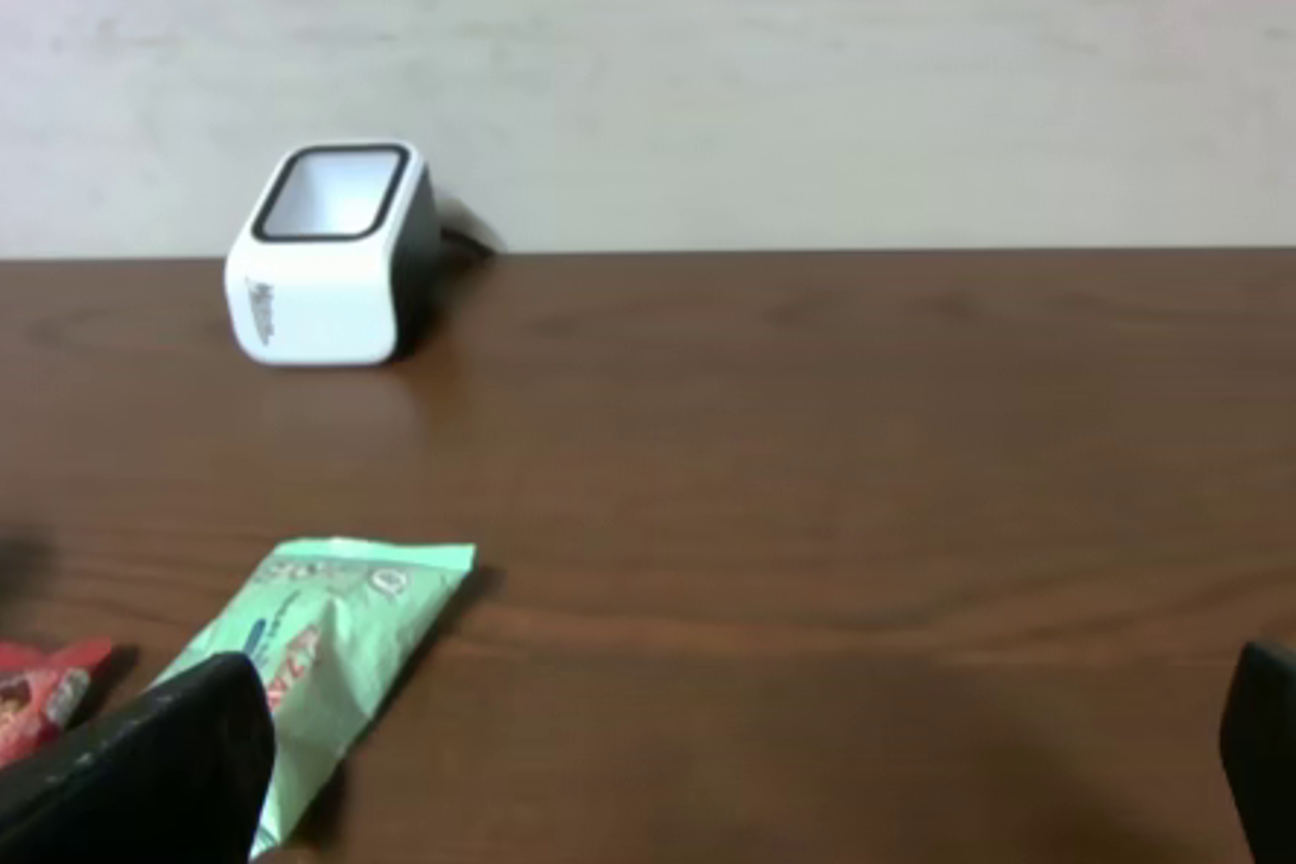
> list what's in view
A white and black box-shaped device with a cable, a green packet, part of a red packet, a brown surface, a pale backdrop and two black gripper fingers.
> width of the scanner at pixel column 337, row 258 (mm)?
112 millimeters
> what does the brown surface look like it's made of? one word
Wood
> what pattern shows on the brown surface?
It has a wood grain pattern with darker wavy streaks.
> I need to know which is nearer the camera, the scanner at pixel column 337, row 258 or the packet at pixel column 319, row 637.
the packet
